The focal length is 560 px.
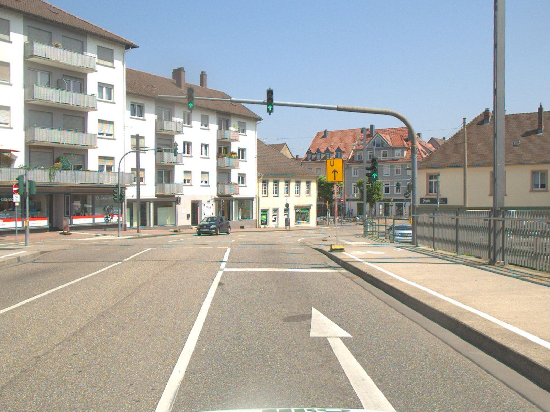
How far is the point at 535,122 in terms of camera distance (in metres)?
54.5

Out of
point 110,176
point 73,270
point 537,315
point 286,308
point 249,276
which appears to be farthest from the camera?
point 110,176

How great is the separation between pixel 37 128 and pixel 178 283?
32066mm

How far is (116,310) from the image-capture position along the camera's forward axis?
814 cm

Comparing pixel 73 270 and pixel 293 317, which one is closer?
pixel 293 317

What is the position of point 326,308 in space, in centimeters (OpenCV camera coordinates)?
(78, 150, 847)

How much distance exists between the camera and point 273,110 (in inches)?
852

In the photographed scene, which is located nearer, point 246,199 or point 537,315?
point 537,315

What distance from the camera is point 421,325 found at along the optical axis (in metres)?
7.37

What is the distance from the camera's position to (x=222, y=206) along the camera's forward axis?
56373mm

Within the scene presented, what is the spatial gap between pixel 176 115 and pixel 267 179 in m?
16.9

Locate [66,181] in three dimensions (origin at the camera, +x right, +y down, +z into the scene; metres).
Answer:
(-15.23, -1.69, 40.65)

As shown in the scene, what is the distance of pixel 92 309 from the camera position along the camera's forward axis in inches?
327

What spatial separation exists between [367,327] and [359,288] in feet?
11.6

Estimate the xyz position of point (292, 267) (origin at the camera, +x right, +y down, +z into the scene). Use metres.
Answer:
(0.46, 1.54, 14.45)

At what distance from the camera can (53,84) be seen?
41271 millimetres

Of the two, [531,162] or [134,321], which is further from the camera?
[531,162]

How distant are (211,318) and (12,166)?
117ft

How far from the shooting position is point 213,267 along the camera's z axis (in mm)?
14551

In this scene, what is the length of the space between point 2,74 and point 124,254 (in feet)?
83.8

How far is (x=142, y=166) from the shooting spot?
50592 millimetres

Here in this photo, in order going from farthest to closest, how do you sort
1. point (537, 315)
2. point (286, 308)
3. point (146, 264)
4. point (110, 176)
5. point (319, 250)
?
point (110, 176)
point (319, 250)
point (146, 264)
point (286, 308)
point (537, 315)

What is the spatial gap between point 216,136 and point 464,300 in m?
52.9
